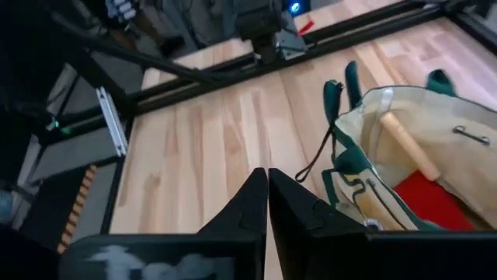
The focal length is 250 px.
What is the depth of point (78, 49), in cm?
47.3
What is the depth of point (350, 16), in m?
0.59
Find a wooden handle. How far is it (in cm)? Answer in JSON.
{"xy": [408, 144], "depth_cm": 28.4}
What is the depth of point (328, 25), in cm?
59.8
